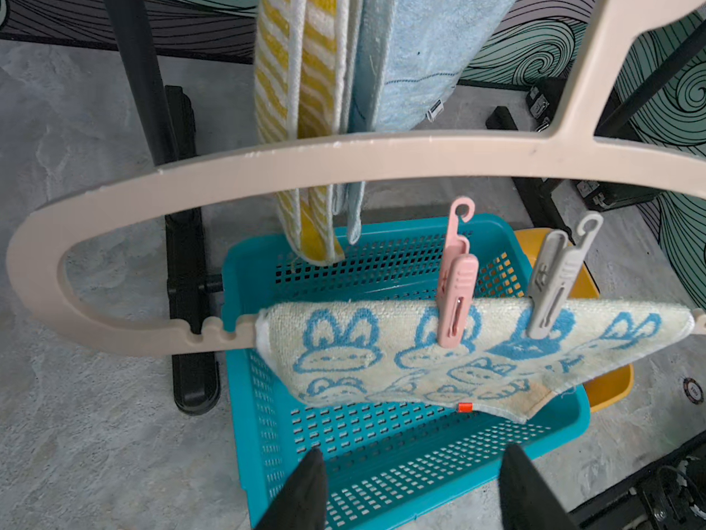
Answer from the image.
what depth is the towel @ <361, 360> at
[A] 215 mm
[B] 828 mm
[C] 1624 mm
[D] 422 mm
A
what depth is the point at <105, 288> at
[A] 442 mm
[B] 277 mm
A
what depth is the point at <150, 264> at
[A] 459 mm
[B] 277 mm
A
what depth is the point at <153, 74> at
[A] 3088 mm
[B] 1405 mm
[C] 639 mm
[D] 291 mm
D
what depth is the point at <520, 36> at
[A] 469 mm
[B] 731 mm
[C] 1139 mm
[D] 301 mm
B
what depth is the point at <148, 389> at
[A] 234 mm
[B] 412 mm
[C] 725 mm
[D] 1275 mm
B
